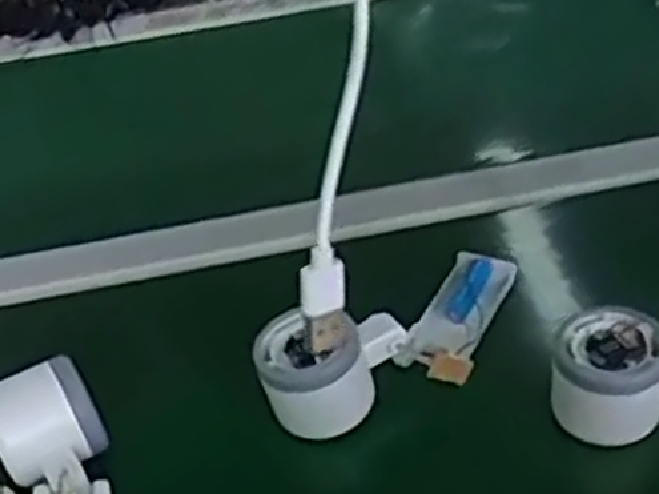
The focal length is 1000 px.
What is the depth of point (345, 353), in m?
0.549
